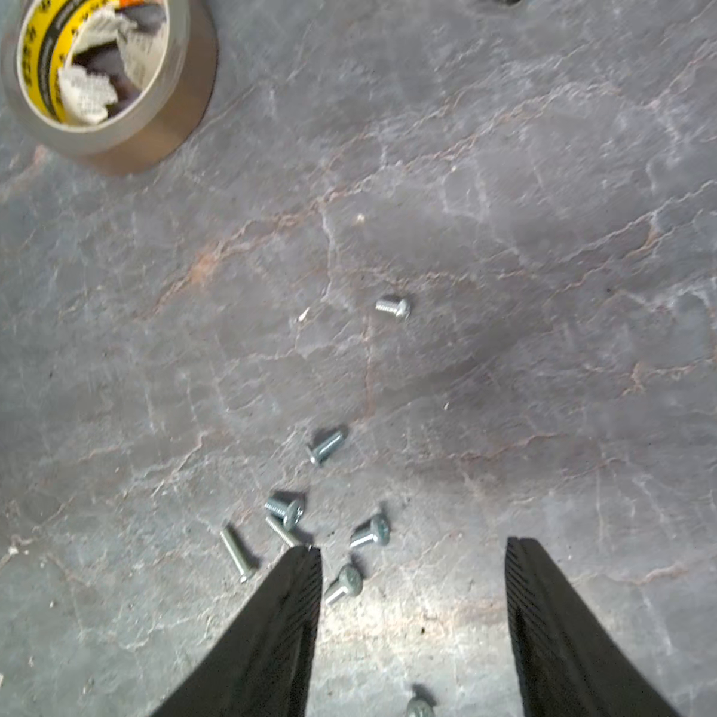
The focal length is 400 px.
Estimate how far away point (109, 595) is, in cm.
18.2
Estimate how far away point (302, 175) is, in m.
0.187
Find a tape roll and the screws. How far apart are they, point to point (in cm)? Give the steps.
Tape roll: pixel (147, 143), depth ≈ 18.7 cm
Screws: pixel (324, 446), depth ≈ 16.8 cm
Gap across the image ≈ 15.4 cm
Depth gap = 18.7 − 16.8 = 1.9 cm
Straight-line distance = √(gap across the image² + depth gap²) = √(15.4² + 1.9²) = 15.5 cm
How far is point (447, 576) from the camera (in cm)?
16.2
